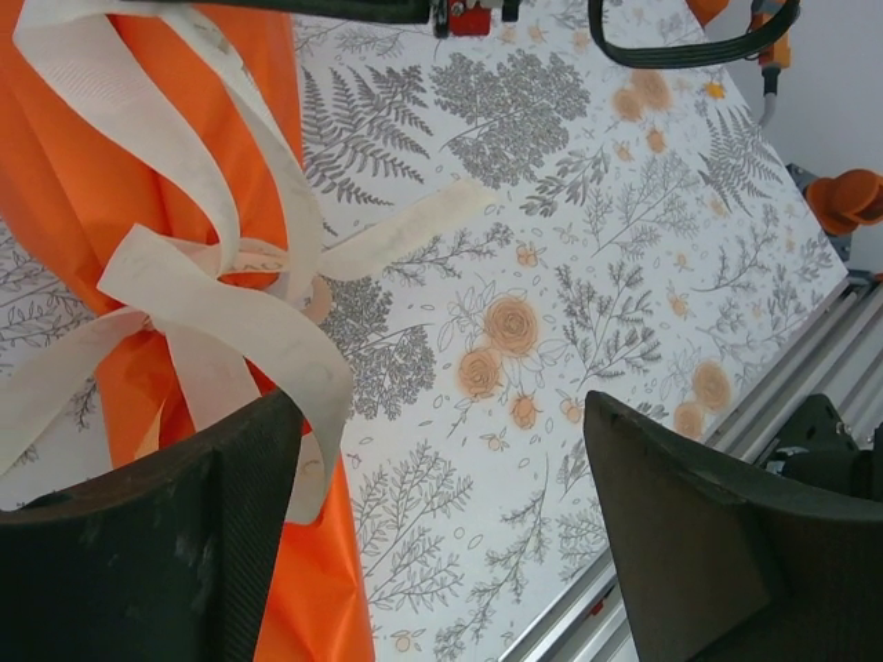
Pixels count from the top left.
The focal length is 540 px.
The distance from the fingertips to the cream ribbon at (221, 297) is 7 cm.
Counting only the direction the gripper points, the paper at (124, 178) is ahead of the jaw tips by 10 cm.
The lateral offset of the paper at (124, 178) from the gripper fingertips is 12 cm to the left.
